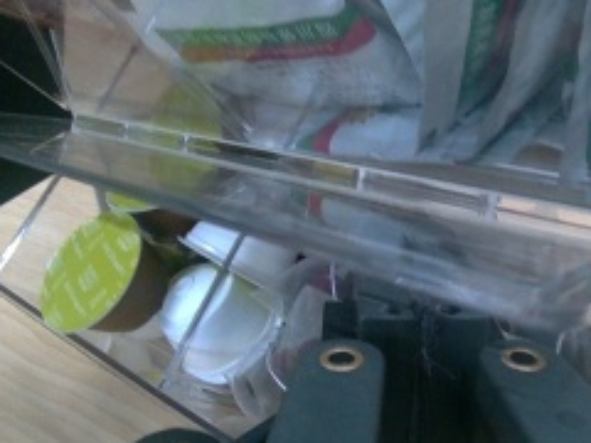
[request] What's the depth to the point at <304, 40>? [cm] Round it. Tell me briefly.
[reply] In camera coordinates, the point at <304, 40> has a depth of 12 cm.
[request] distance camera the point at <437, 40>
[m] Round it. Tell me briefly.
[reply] From the lens, the point at <437, 40> is about 0.10 m away.
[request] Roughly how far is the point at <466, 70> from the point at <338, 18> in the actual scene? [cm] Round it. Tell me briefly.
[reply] The point at <466, 70> and the point at <338, 18> are 3 cm apart.
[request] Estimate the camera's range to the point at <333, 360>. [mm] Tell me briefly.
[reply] Looking through the camera, the point at <333, 360> is about 72 mm away.
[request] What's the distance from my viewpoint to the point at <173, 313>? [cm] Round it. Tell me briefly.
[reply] In camera coordinates, the point at <173, 313> has a depth of 22 cm.
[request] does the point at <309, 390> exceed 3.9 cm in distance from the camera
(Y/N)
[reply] Y
